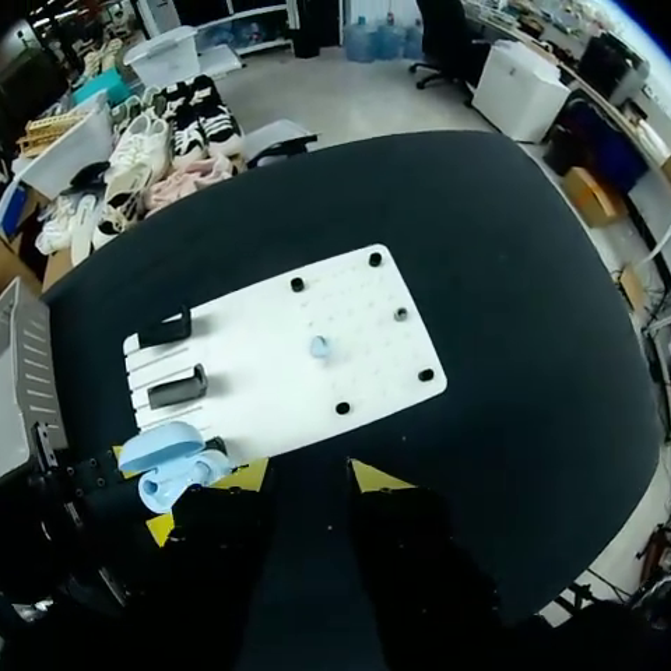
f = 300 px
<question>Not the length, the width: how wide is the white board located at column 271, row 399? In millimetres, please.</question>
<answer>159</answer>
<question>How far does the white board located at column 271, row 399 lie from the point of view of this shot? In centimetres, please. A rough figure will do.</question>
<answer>26</answer>
